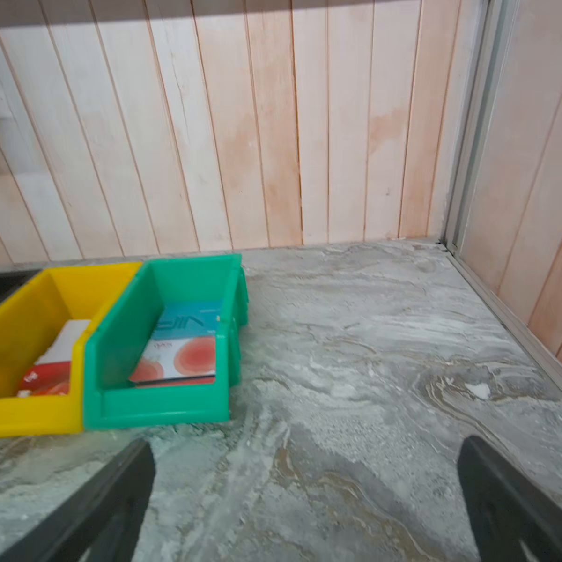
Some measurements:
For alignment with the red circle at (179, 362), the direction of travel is left.
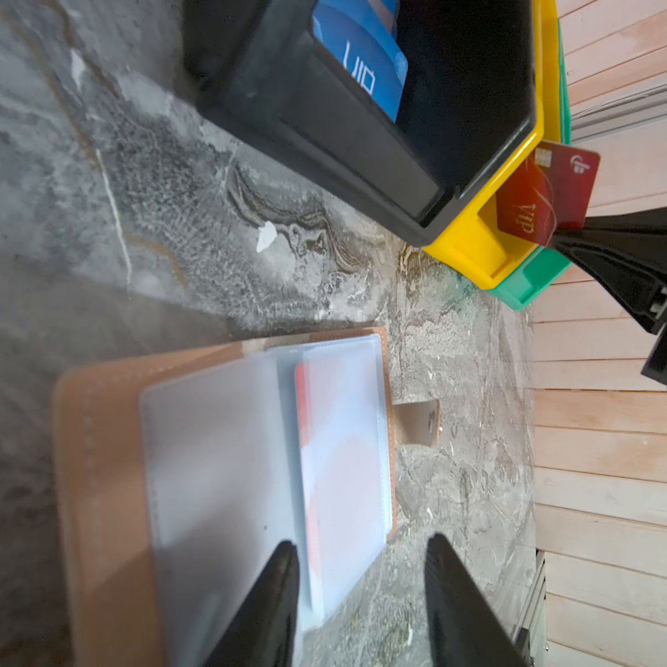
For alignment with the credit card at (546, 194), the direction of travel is right.
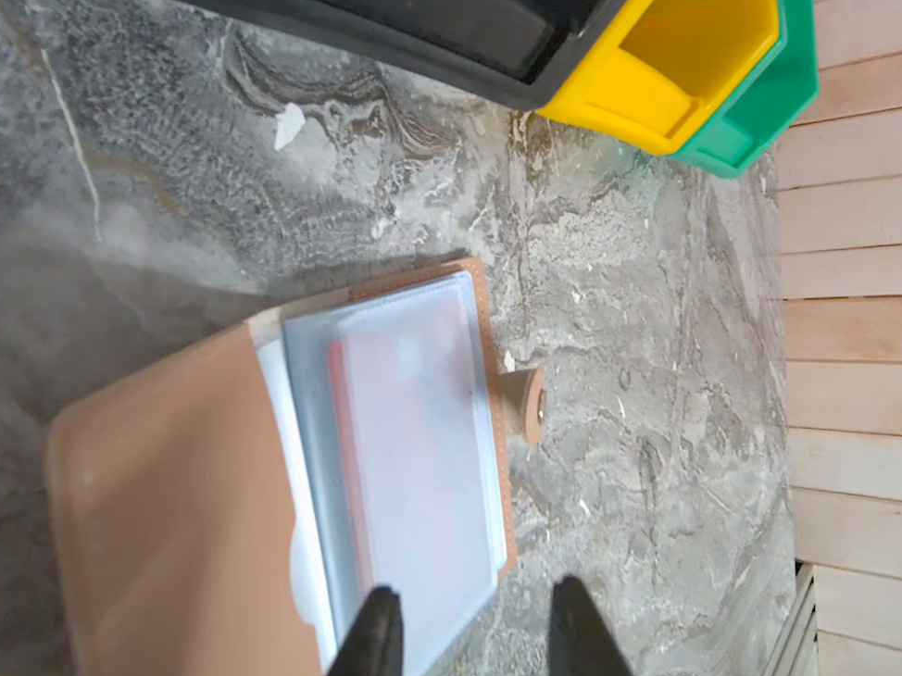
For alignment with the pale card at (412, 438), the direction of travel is left.
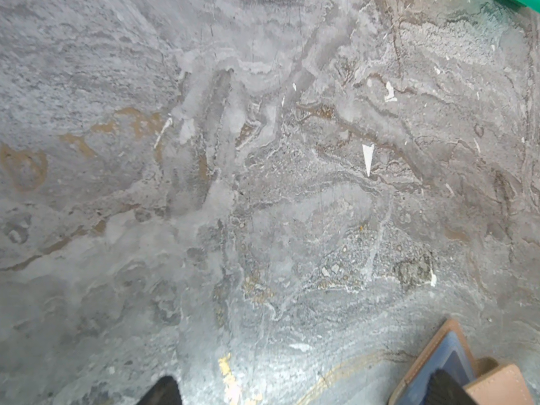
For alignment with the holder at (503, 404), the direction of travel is right.
